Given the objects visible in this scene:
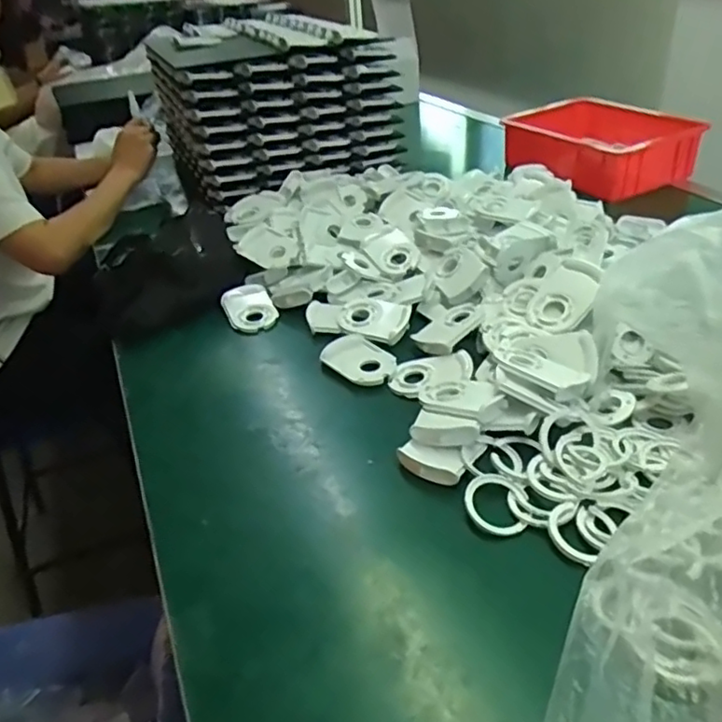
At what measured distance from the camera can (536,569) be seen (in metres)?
0.442

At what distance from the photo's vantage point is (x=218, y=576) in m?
0.454

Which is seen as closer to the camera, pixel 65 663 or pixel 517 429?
pixel 517 429

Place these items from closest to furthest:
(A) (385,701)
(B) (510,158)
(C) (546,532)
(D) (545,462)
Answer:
(A) (385,701), (C) (546,532), (D) (545,462), (B) (510,158)

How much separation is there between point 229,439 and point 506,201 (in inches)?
20.28

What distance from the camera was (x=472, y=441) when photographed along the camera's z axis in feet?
1.725

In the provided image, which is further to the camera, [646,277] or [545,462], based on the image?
[646,277]

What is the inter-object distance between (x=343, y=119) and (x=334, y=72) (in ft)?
0.266

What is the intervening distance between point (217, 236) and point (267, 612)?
0.614 m

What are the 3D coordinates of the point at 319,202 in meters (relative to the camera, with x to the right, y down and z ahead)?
(-0.061, -0.234, 0.920)

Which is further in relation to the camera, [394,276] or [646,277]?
[394,276]

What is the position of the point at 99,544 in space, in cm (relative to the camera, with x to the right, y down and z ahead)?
(-63.2, 44.3, 150.5)

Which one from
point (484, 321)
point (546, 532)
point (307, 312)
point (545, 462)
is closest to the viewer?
point (546, 532)

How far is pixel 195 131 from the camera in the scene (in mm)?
1034

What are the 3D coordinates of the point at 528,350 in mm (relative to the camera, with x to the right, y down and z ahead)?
(160, -10, 594)

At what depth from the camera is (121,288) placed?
3.078 ft

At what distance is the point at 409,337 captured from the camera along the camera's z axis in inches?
27.60

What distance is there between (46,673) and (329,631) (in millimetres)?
1001

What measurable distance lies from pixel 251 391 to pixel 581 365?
334 millimetres

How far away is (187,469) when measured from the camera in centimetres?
56.9

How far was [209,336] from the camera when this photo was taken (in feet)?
2.511

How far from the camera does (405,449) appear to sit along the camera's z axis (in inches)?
21.09

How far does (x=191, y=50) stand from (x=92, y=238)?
1.311ft
